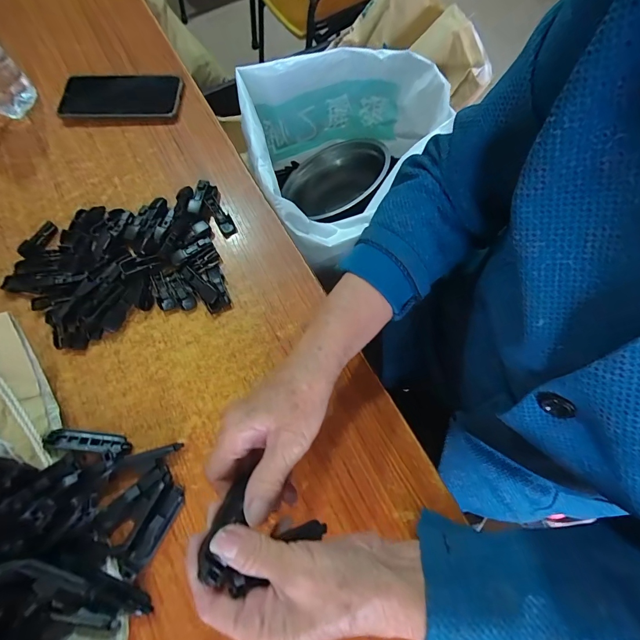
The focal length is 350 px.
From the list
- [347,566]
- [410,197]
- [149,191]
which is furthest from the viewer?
[149,191]

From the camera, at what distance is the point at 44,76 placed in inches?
20.03

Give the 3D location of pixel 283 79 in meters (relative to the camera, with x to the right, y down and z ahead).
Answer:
(-0.054, -0.358, 0.515)

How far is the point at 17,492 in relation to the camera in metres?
0.290

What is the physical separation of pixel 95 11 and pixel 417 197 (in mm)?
623

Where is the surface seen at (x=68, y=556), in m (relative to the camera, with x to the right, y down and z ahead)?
(-0.208, 0.196, 0.286)

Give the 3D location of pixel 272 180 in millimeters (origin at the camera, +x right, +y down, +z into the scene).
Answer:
(-60, -178, 439)

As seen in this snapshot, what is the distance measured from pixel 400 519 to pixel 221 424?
0.622 ft

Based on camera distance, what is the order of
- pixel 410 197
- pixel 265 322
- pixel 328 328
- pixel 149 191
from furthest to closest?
pixel 149 191
pixel 265 322
pixel 410 197
pixel 328 328

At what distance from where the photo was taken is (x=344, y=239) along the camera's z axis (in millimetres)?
451

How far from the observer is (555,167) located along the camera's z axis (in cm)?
18.3

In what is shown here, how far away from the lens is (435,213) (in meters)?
0.296

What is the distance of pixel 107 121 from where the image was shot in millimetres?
473

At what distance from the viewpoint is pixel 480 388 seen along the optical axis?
0.327 metres

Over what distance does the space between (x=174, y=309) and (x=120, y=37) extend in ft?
1.532

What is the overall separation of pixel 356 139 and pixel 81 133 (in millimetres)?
431

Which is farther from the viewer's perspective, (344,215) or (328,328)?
(344,215)

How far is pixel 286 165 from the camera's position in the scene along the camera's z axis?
2.196ft

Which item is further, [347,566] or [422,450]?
[422,450]

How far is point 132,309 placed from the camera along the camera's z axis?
0.383 m

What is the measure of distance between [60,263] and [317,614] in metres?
0.429

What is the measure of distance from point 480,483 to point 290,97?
600 millimetres

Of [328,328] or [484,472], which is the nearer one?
[328,328]
